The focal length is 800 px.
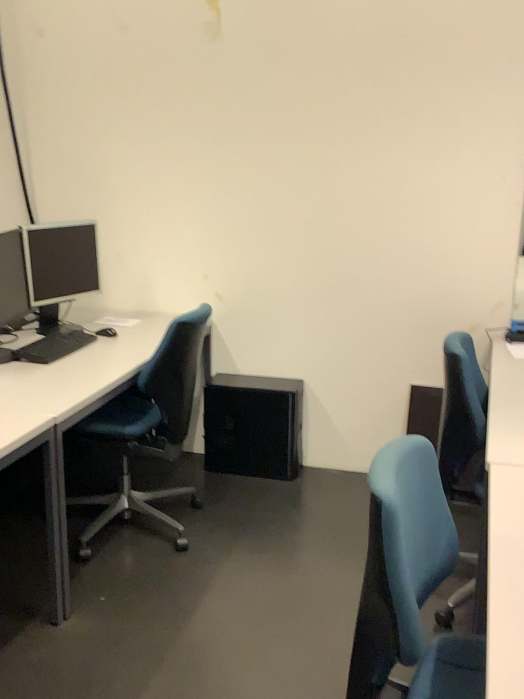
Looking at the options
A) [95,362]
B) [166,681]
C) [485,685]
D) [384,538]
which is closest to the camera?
[485,685]

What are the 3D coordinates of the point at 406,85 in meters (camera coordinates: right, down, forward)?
(0.62, -1.13, 3.50)

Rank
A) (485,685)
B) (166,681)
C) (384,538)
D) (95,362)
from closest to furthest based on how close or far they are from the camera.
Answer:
(485,685) → (384,538) → (166,681) → (95,362)

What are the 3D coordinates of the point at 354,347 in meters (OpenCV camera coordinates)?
(0.44, -0.01, 3.83)

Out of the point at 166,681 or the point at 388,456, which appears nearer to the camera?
the point at 388,456

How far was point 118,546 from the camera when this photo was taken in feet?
10.3

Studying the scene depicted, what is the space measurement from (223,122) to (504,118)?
1240 mm

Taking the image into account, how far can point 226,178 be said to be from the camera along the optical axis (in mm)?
3806

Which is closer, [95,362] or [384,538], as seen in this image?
[384,538]

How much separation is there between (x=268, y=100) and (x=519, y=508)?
8.01 feet

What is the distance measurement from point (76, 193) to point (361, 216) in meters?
1.44

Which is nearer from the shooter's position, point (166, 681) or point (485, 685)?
point (485, 685)

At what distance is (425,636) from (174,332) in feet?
5.64

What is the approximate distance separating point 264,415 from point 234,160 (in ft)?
3.94

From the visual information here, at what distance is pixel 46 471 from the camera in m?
2.51

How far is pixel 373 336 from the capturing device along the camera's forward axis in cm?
380

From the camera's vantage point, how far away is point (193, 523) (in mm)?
3352

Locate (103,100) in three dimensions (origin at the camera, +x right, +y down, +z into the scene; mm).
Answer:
(-765, -1199, 3862)

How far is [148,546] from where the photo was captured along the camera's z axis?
3.15 metres

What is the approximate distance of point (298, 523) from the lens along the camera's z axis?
3377 millimetres

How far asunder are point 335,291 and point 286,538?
1214 mm

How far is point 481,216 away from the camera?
3557mm

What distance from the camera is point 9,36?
3902 mm
